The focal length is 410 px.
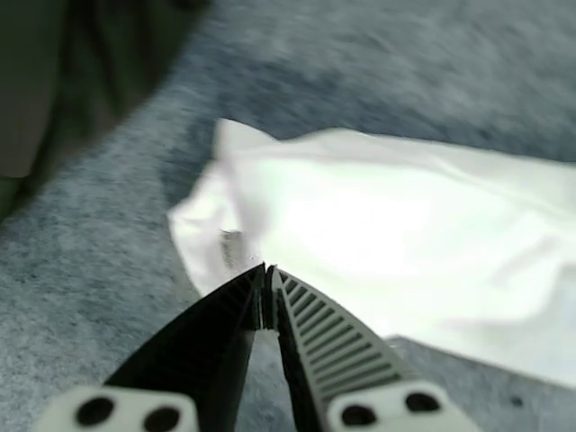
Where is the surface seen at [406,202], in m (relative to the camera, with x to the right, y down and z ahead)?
(0.052, -0.004, 0.171)

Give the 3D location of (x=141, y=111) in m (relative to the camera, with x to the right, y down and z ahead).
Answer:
(-0.055, -0.040, 0.163)

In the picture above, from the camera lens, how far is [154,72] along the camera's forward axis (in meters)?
0.15

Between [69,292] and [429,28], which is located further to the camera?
[69,292]

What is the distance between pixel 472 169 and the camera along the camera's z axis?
167mm

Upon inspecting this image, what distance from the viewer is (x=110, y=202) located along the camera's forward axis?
0.591 feet

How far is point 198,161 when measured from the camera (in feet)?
0.56

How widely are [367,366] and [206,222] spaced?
4.36 inches

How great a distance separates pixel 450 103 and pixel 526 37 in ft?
0.11

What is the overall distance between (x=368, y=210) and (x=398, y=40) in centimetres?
6.6

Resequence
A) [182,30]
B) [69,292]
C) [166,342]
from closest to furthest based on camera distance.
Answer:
[166,342]
[182,30]
[69,292]

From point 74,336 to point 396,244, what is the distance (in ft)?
0.56

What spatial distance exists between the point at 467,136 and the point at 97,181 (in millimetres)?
155

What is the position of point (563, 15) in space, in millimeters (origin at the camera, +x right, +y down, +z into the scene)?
(103, -71, 147)

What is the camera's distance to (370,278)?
184 mm

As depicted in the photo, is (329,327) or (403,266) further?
(403,266)

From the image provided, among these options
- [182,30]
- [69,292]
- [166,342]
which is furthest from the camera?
[69,292]

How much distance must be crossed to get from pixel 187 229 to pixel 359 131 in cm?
8.5

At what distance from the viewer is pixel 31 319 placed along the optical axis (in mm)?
210

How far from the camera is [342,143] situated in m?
0.17

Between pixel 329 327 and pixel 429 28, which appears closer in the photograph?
pixel 329 327

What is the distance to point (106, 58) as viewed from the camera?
14.8 cm

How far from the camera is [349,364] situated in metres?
0.09
